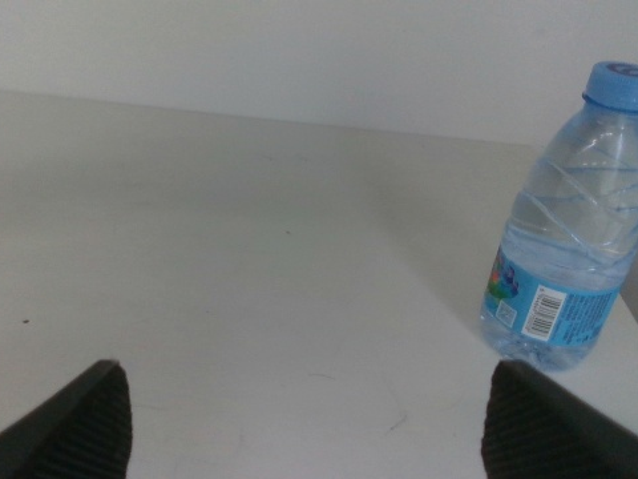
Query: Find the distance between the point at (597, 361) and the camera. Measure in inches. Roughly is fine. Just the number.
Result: 14
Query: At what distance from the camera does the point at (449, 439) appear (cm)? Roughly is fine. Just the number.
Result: 30
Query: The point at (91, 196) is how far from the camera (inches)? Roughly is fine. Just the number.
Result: 18
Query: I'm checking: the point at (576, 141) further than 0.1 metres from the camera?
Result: yes
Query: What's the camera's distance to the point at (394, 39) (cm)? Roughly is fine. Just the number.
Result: 58
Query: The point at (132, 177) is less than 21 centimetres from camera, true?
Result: no
